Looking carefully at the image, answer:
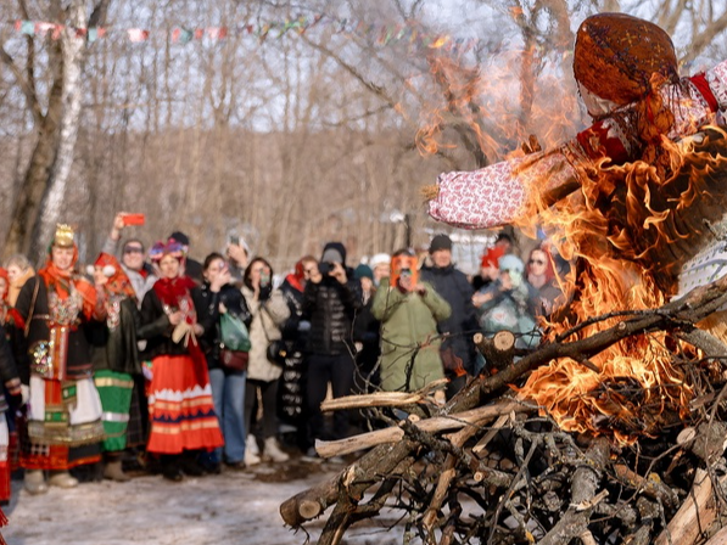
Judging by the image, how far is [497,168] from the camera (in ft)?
12.2

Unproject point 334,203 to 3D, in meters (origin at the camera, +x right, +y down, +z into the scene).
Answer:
(-0.91, -2.17, 38.25)

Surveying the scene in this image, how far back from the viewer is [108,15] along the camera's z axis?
1714cm

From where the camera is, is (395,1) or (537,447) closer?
(537,447)

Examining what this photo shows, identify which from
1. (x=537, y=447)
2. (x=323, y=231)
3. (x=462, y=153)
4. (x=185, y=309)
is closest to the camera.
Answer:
(x=537, y=447)

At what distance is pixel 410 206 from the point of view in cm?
3054

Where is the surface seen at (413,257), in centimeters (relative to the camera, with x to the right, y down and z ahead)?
(46, -14, 1099)

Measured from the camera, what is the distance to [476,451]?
3251 millimetres

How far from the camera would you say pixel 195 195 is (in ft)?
95.0

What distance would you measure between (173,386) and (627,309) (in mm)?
6785

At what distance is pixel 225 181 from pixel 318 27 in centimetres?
1968

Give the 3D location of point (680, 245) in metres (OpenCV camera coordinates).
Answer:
(0.89, -0.08, 3.37)

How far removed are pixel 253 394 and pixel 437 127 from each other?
718 centimetres

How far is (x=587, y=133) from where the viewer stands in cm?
354

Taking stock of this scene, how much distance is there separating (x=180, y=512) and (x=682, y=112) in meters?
5.91

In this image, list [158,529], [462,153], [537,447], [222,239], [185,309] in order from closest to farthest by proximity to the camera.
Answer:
[537,447] → [462,153] → [158,529] → [185,309] → [222,239]

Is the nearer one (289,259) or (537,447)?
(537,447)

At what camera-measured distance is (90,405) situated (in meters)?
9.23

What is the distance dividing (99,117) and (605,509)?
61.2ft

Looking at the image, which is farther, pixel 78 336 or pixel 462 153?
pixel 78 336

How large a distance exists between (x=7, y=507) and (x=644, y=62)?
21.1 feet

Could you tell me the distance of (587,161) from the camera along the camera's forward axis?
3.57 meters

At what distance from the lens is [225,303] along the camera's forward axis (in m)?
10.3
